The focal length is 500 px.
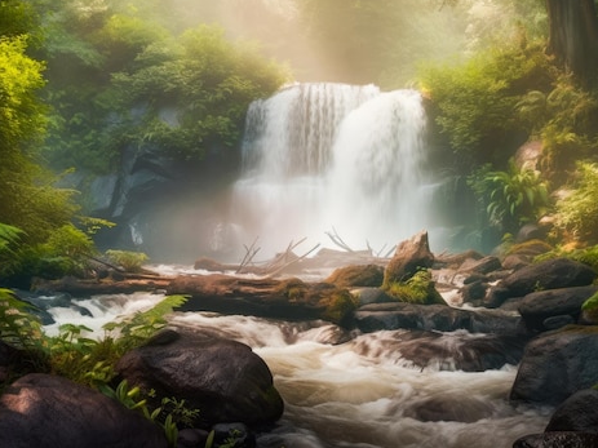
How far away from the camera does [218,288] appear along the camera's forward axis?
10.5m

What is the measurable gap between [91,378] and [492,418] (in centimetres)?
433

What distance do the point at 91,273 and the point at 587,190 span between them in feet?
44.7

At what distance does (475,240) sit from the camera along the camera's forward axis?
1966 cm

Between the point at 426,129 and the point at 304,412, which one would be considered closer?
the point at 304,412

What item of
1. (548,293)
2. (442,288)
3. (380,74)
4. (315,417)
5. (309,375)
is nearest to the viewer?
(315,417)

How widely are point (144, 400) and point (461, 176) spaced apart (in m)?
19.1

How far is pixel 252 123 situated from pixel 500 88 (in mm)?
12031

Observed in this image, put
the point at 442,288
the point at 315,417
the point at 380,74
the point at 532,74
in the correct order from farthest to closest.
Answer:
the point at 380,74
the point at 532,74
the point at 442,288
the point at 315,417

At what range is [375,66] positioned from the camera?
3862 cm

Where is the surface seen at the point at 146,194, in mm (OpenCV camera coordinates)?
(-7453, -1454, 24150)

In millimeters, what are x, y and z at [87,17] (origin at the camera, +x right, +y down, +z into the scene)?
(-10987, -10715, 25539)

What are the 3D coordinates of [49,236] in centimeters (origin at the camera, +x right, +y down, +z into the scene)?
(-430, 22, 849)

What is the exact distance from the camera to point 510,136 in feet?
62.5

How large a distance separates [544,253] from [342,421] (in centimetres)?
1031

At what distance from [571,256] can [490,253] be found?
6.48m

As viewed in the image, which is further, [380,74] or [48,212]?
[380,74]

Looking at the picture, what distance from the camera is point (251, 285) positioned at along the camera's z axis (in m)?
10.7

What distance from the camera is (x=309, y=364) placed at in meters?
7.87

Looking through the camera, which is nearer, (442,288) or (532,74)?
(442,288)

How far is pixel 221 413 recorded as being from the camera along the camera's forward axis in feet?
15.4

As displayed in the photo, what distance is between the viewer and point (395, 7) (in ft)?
126

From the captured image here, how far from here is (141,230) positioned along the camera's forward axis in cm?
2451
